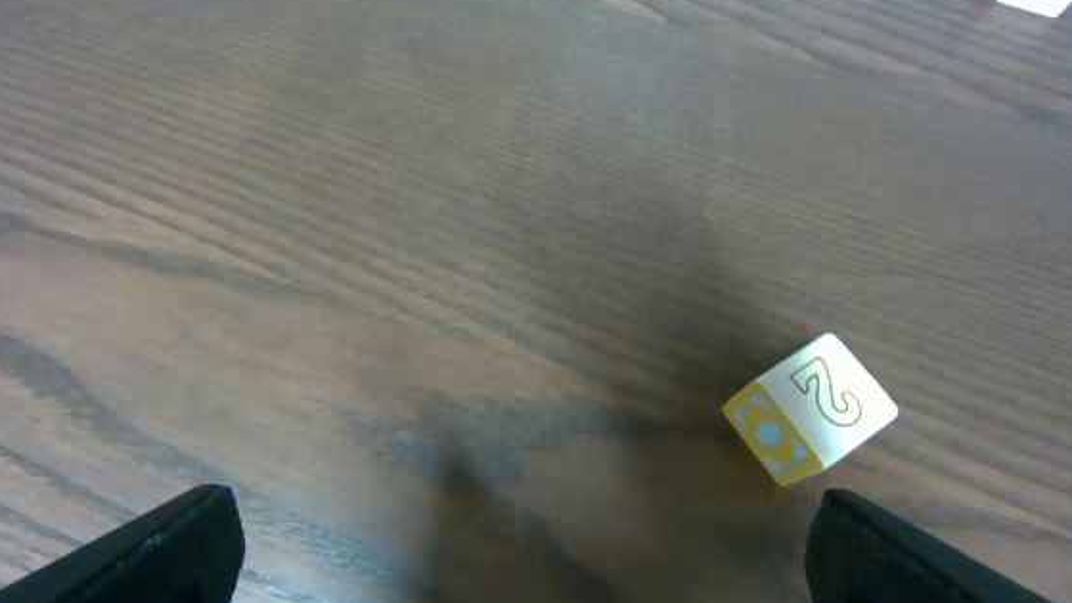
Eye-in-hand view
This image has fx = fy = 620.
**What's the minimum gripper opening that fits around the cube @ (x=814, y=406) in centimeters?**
4.0

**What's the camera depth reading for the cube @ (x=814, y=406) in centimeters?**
17.1

